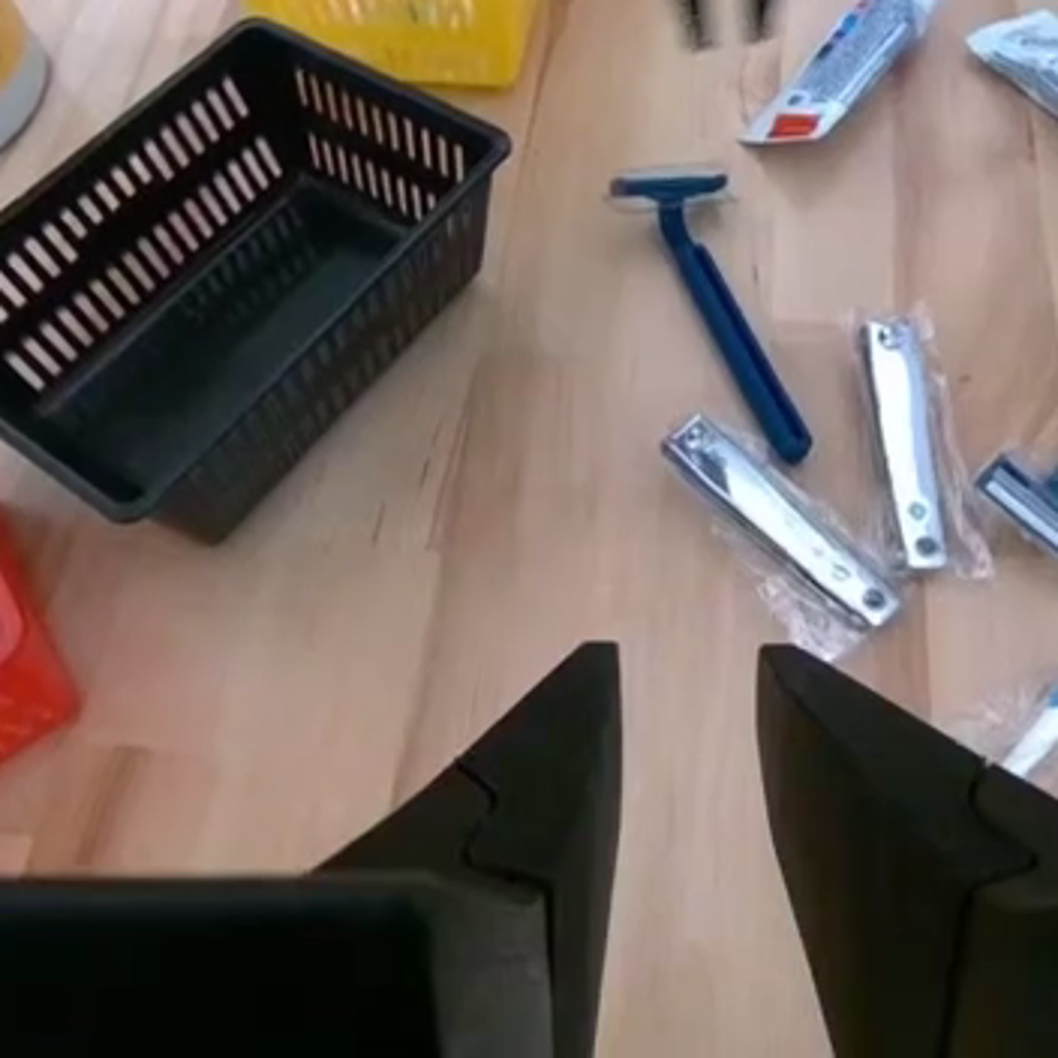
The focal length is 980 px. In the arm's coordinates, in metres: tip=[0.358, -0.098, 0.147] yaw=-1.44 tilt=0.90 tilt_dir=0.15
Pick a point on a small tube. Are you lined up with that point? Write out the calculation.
Small tube: pixel (1032, 49)
Where the gripper would land if lowered straight down: (659, 922)
Gap right in the image ~ 0.144 m
Gap up in the image ~ 0.291 m
Image right, in the arm's axes = (cos(yaw), sin(yaw)) = (cos(-1.44), sin(-1.44)) = (0.130, -0.991)
Image up, in the arm's axes = (-sin(yaw), cos(yaw)) = (0.991, 0.130)
Move = gap right * image right + gap up * image up = 0.144 * (0.130, -0.991) + 0.291 * (0.991, 0.130) = (0.307, -0.105) m
New position = tip + move = (0.358, -0.098) + (0.307, -0.105) = (0.665, -0.203) m
Distance to move = sqrt(0.307**2 + (-0.105)**2) = 0.324 m
Lined up (within 0.02 m)? 0.324 >= 0.02, so no
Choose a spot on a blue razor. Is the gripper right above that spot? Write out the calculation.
Blue razor: pixel (671, 190)
Where the gripper would land if lowered straight down: (659, 922)
Gap right in the image ~ 0.010 m
Gap up in the image ~ 0.228 m
Image right, in the arm's axes = (cos(yaw), sin(yaw)) = (cos(-1.44), sin(-1.44)) = (0.130, -0.991)
Image up, in the arm's axes = (-sin(yaw), cos(yaw)) = (0.991, 0.130)
Move = gap right * image right + gap up * image up = 0.010 * (0.130, -0.991) + 0.228 * (0.991, 0.130) = (0.227, 0.020) m
New position = tip + move = (0.358, -0.098) + (0.227, 0.020) = (0.585, -0.078) m
Distance to move = sqrt(0.227**2 + 0.020**2) = 0.228 m
Lined up (within 0.02 m)? 0.228 >= 0.02, so no
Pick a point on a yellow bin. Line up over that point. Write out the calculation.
Yellow bin: pixel (431, 25)
Where the gripper would land if lowered straight down: (659, 922)
Gap right in the image ~ -0.074 m
Gap up in the image ~ 0.291 m
Image right, in the arm's axes = (cos(yaw), sin(yaw)) = (cos(-1.44), sin(-1.44)) = (0.130, -0.991)
Image up, in the arm's axes = (-sin(yaw), cos(yaw)) = (0.991, 0.130)
Move = gap right * image right + gap up * image up = -0.074 * (0.130, -0.991) + 0.291 * (0.991, 0.130) = (0.279, 0.111) m
New position = tip + move = (0.358, -0.098) + (0.279, 0.111) = (0.637, 0.013) m
Distance to move = sqrt(0.279**2 + 0.111**2) = 0.300 m
Lined up before the move (within 0.02 m)? 0.300 >= 0.02, so no
